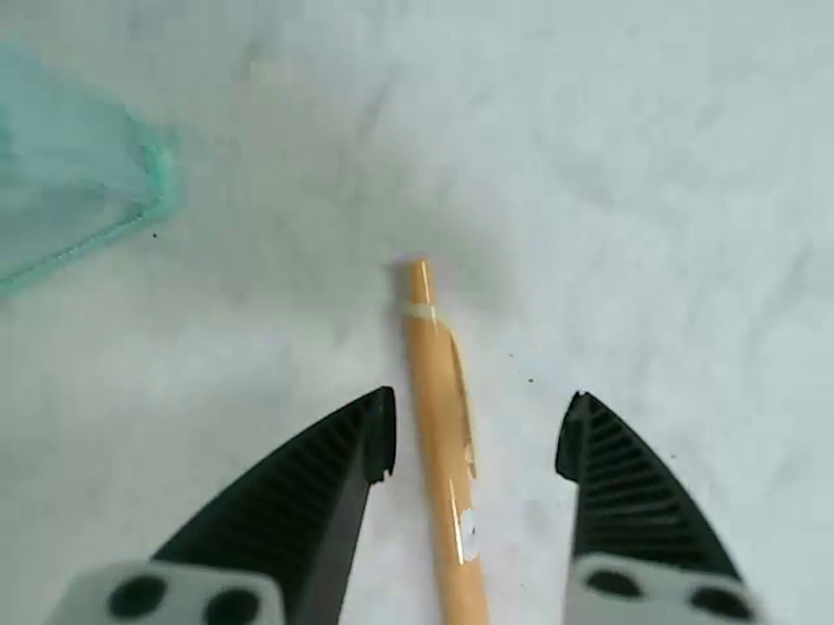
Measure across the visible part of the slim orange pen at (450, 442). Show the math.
Actual size: about 1.6 cm
Edge pixels: (420, 446), (473, 439)
Size in pixels = sqrt((473 - 420)^2 + (446 - 439)^2) = 53 px
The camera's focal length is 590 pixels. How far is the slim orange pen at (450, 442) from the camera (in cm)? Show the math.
Distance from the camera = focal length * actual size / size in pixels = 590 * 1.6 / 53 = 17.8 cm
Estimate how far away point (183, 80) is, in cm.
15.5
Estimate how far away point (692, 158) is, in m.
0.174
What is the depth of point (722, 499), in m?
0.191
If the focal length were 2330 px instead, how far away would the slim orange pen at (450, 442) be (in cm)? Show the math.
Distance from the camera = focal length * actual size / size in pixels = 2330 * 1.6 / 53 = 70.3 cm
